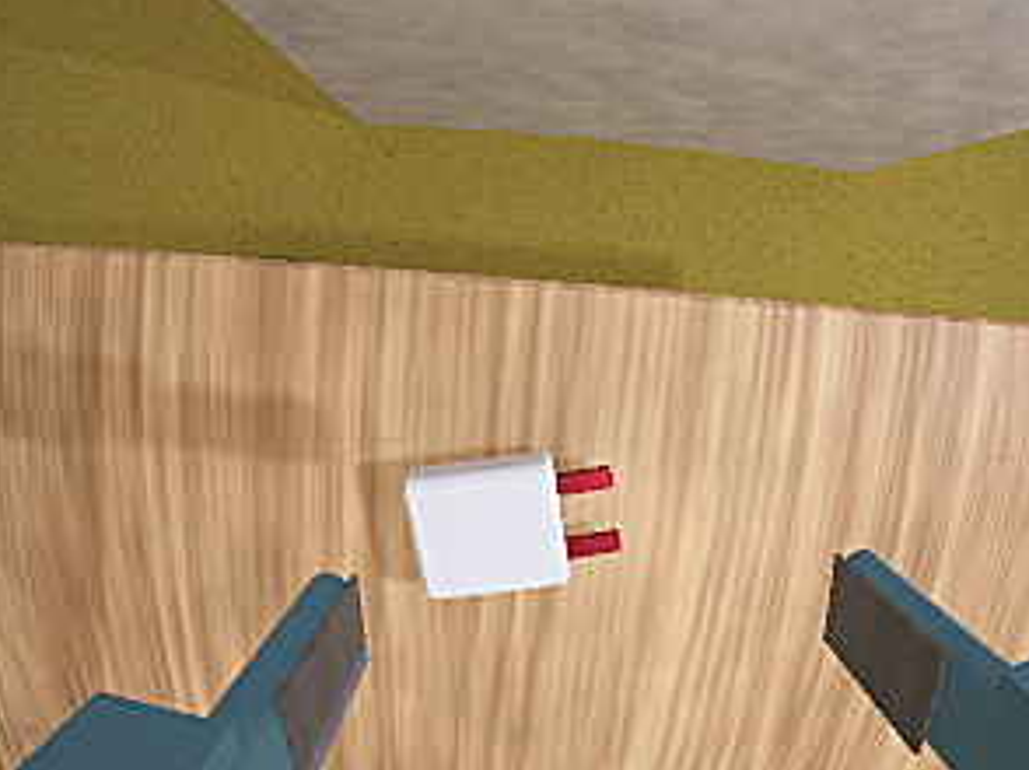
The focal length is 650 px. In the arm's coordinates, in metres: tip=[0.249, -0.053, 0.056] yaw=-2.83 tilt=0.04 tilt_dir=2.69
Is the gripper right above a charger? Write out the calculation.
Charger: at (498, 523)
Where the gripper would land: (565, 460)
Offset right in the picture: about -0.021 m
Offset up in the picture: about -0.014 m
Picture right, in the arm's axes = (cos(yaw), sin(yaw)) = (cos(-2.83), sin(-2.83)) = (-0.952, -0.307)
Picture up, in the arm's axes = (-sin(yaw), cos(yaw)) = (0.307, -0.952)
Move = offset right * picture right + offset up * picture up = -0.021 * (-0.952, -0.307) + (-0.014) * (0.307, -0.952) = (0.016, 0.020) m
New position = tip + move = (0.249, -0.053) + (0.016, 0.020) = (0.265, -0.033) m
Distance to move = sqrt(0.016^2 + 0.020^2) = 0.026 m
Lined up (within 0.02 m)? 0.026 >= 0.02, so no
